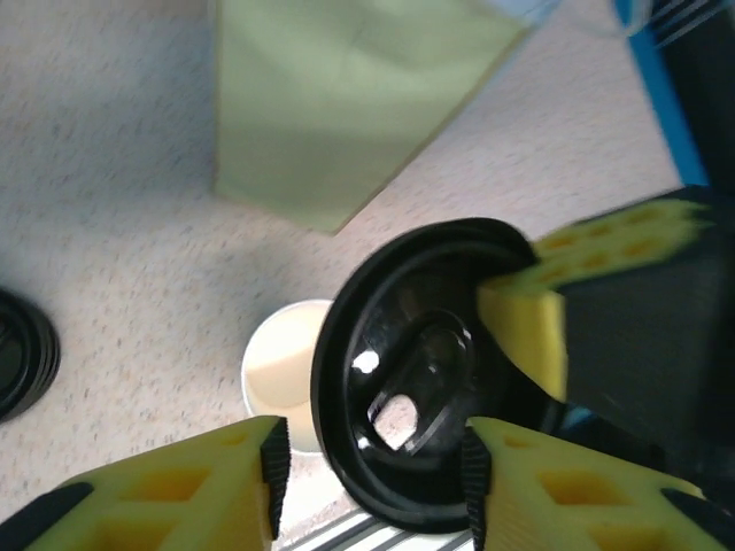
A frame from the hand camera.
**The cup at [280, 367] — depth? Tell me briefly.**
35.5 centimeters.

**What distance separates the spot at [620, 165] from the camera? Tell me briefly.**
Roughly 52.8 centimeters.

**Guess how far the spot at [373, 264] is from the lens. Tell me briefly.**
Estimated at 11.4 centimeters.

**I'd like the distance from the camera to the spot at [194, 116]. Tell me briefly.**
The camera is 36.5 centimeters from the spot at [194, 116].

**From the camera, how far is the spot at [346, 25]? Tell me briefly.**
The camera is 15.2 centimeters from the spot at [346, 25].

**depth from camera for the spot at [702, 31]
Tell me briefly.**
Roughly 55.2 centimeters.

